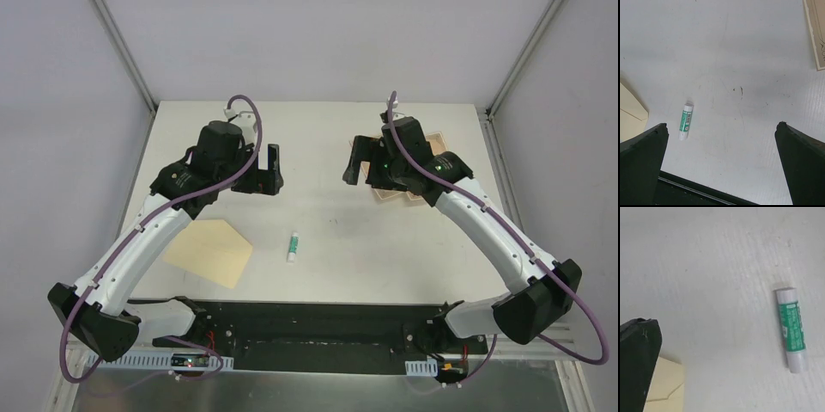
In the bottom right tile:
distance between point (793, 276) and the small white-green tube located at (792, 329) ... 55mm
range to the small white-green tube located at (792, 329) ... 385mm
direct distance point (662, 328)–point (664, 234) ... 89mm
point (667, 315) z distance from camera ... 394mm
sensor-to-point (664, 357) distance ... 398mm
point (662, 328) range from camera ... 395mm
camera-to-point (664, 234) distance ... 385mm
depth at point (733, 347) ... 401mm
